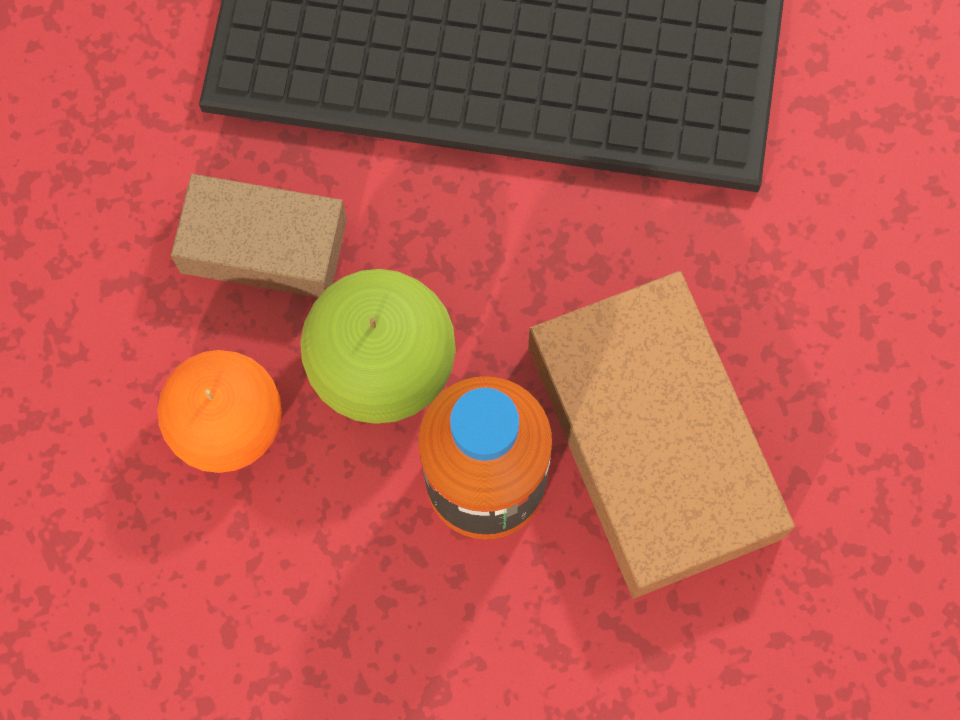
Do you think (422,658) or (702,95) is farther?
(702,95)

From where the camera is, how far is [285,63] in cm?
91.6

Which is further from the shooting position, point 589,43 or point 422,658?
point 589,43

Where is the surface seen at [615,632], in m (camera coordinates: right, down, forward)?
(0.067, 0.135, 0.851)

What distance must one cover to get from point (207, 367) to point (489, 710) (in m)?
0.217

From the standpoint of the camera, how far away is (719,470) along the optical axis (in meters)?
0.833

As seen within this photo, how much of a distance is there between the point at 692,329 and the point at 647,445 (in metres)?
0.063

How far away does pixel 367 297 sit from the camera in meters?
0.826

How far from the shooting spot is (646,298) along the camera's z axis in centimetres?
85.6

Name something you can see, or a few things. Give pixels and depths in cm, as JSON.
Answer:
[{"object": "bottle", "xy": [485, 456], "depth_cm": 74.8}]

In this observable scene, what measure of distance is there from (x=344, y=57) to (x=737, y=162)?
0.216 meters

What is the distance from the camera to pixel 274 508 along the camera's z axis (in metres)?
0.869

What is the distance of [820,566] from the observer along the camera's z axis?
0.859 meters

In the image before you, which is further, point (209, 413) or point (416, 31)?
point (416, 31)

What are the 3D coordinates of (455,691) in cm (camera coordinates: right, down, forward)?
(-1.2, 16.3, 84.4)

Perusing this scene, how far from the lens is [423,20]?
925mm

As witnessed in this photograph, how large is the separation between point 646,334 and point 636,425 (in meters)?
0.047

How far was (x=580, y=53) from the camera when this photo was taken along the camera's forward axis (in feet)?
3.015
